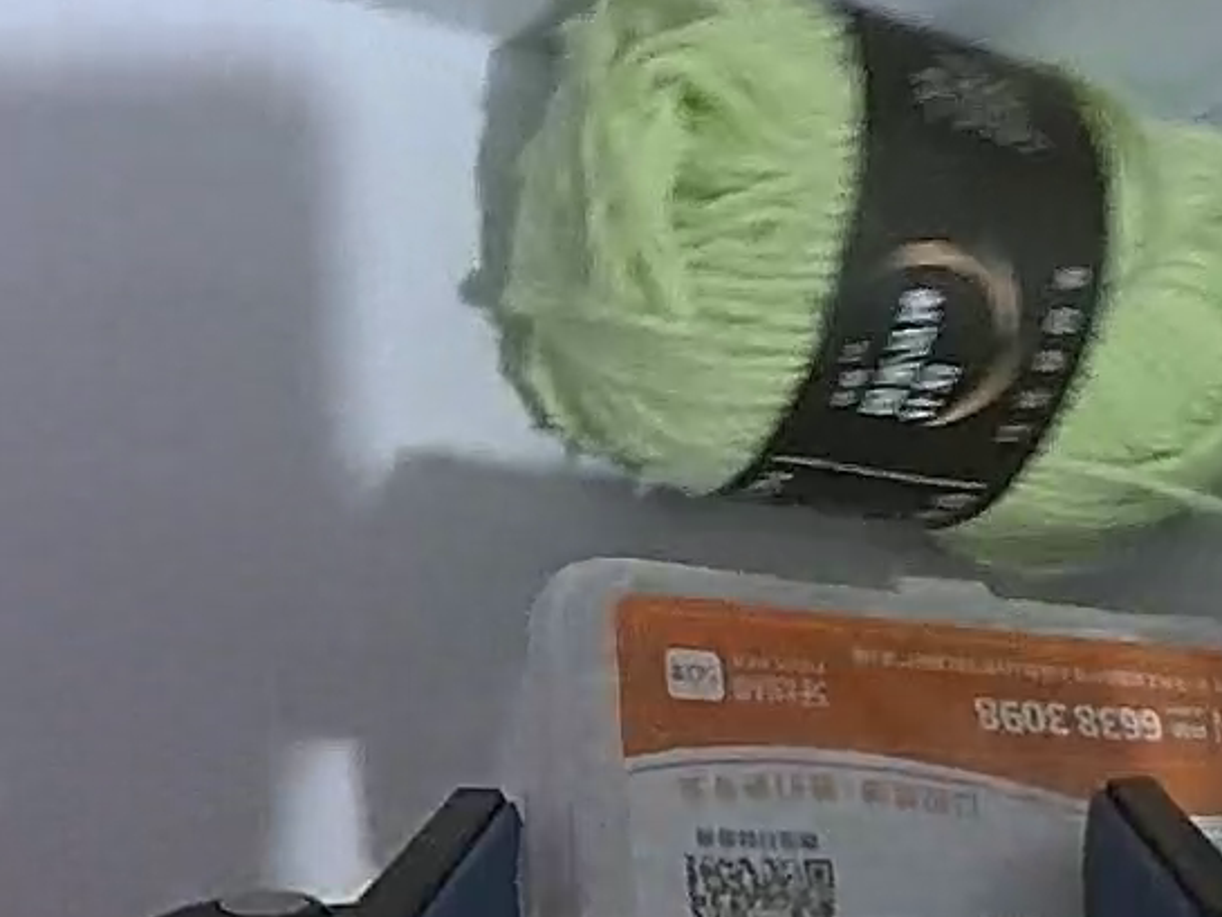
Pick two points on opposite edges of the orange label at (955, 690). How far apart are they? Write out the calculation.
Physical span ~ 1.5 cm
Edge pixels: (948, 771), (962, 623)
Apparent span = sqrt((962 - 948)**2 + (771 - 623)**2) = 149 px
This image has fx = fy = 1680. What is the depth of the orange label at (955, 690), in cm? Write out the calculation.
Depth = focal length * physical span / apparent span = 1680 * 1.5 / 149 = 16.9 cm
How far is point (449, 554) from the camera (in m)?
0.250
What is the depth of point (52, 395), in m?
0.225
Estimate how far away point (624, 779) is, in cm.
14.8
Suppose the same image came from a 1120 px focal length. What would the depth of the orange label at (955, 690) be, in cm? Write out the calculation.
Depth = focal length * physical span / apparent span = 1120 * 1.5 / 149 = 11.3 cm
